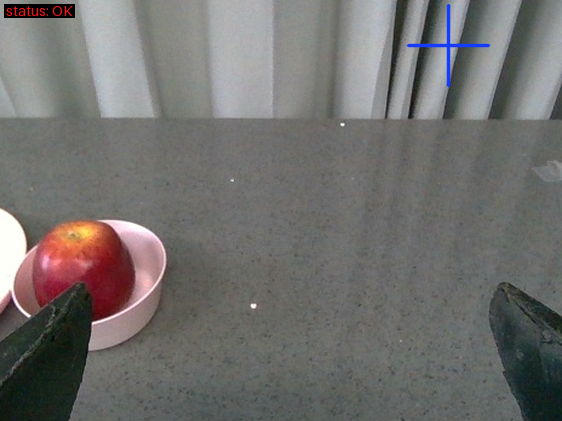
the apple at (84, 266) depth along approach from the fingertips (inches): 7.8
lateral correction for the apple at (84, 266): left
